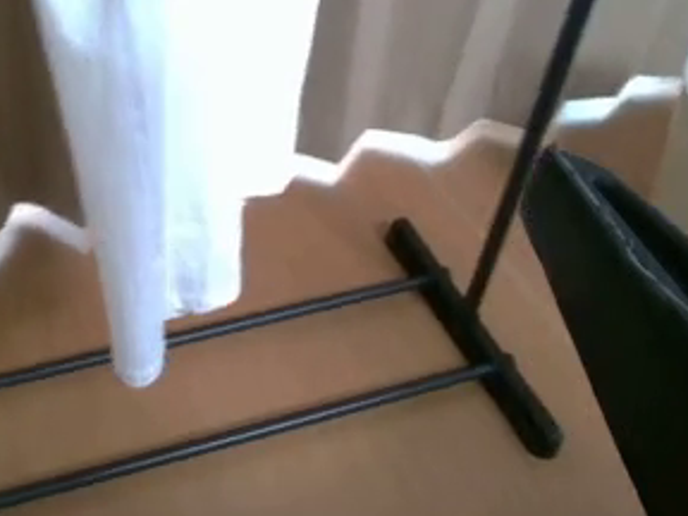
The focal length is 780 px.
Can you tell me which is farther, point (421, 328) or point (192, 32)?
point (421, 328)

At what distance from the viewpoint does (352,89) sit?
49.71 inches

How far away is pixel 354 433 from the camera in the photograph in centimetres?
105.2

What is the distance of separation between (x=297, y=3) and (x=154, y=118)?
9.86 inches

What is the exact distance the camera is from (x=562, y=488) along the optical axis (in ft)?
3.446

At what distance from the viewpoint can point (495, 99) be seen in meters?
1.480

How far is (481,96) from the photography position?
4.752 ft

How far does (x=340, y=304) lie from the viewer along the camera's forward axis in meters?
1.189

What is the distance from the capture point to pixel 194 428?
1.012m

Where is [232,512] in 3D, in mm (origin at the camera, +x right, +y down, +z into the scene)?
(-136, 304, 942)

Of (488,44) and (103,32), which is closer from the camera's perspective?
(103,32)

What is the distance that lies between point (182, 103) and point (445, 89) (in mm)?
893

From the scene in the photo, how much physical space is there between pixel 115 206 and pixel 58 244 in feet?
2.228

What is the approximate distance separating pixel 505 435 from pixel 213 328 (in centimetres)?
41.0

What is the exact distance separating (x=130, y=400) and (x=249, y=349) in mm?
185

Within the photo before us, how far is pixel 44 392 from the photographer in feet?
3.293

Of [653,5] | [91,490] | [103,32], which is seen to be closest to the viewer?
[103,32]

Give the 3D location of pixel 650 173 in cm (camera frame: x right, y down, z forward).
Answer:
(53.7, -15.6, 153.2)

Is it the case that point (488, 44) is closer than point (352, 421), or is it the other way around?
point (352, 421)

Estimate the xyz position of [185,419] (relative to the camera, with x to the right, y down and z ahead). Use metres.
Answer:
(-0.210, 0.212, 1.017)

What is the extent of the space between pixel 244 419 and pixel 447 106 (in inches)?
26.95

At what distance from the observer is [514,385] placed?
111.4 cm

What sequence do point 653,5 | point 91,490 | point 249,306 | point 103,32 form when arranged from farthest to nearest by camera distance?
point 653,5 > point 249,306 > point 91,490 > point 103,32
